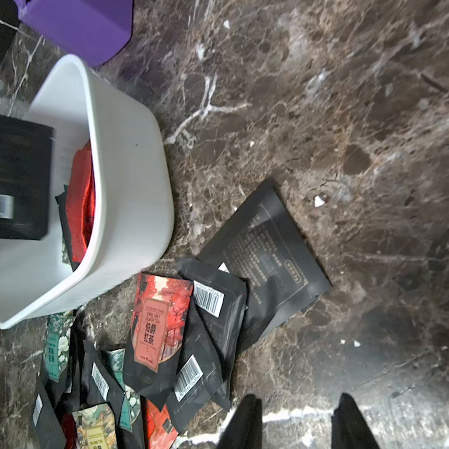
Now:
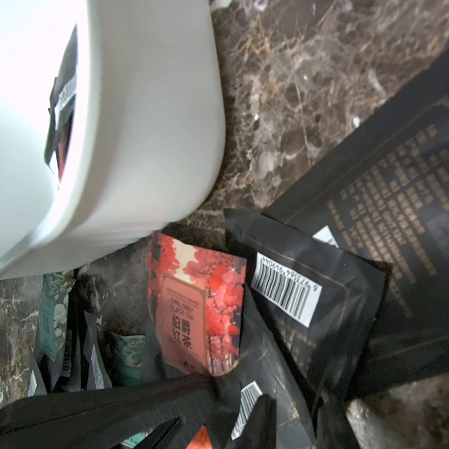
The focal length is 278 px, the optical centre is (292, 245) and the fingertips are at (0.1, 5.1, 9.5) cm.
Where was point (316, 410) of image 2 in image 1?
[224, 363]
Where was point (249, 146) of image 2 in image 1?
[188, 221]
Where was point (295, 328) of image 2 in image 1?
[212, 319]
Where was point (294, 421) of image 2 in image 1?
[214, 372]
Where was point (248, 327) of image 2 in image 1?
[190, 321]
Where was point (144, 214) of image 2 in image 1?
[128, 265]
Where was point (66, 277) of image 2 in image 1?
[67, 316]
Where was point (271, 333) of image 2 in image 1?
[202, 323]
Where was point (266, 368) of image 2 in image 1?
[200, 344]
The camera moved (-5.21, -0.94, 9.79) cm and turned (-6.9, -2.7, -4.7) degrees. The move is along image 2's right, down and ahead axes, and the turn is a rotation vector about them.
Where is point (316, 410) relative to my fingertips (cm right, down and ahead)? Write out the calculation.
Same point in image 1: (224, 363)
Lens distortion: small
Without the rotation = (224, 363) rotated by (6.9, 2.7, 4.7) degrees = (233, 319)
Parallax in y = 319 - 410 = -91 px
Pixels from centre = 319 - 245 = 74 px
Depth = (focal length * move down - pixels from centre * move ahead) / parallax = (278 * (-0.94) - 74 * 9.79) / (-91) = (-261.32 - 724.46) / (-91) = -985.78 / (-91) = 10.8 cm
Right of the camera ≈ 1.0 cm
Down from the camera ≈ 6.0 cm
From the fingertips = (right, down, depth) - fingertips = (1.0, 6.0, 10.8) - (0.1, 5.1, 9.5) = (0.9, 0.9, 1.3) cm
Would closing now pinch that exact spot? maybe
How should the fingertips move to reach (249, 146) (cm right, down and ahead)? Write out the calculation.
Same point in image 1: (188, 221)
Lens distortion: small
Without the rotation = (188, 221) rotated by (6.9, 2.7, 4.7) degrees = (205, 179)
Parallax in x = 205 - 249 = -44 px
Pixels from centre = 205 - 292 = -87 px
Depth = (focal length * move right - pixels from centre * move ahead) / parallax = (278 * (-5.21) - (-87) * 9.79) / (-44) = (-1448.38 - (-851.73)) / (-44) = -596.65 / (-44) = 13.6 cm
Right of the camera ≈ -2.1 cm
Down from the camera ≈ -4.5 cm
From the fingertips = (right, down, depth) - fingertips = (-2.1, -4.5, 13.6) - (0.1, 5.1, 9.5) = (-2.2, -9.6, 4.1) cm
Would closing now pinch that exact spot? no
